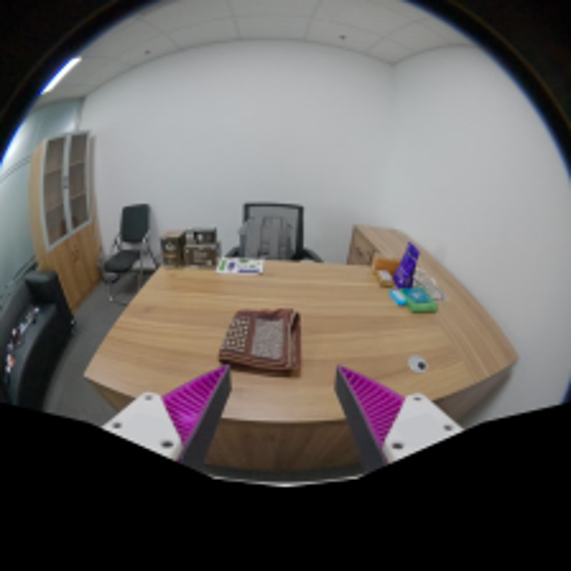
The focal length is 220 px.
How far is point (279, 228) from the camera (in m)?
1.36
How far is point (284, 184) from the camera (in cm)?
181.9
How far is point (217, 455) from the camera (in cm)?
61.8
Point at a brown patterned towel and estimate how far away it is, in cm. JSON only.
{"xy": [263, 340], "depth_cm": 54.0}
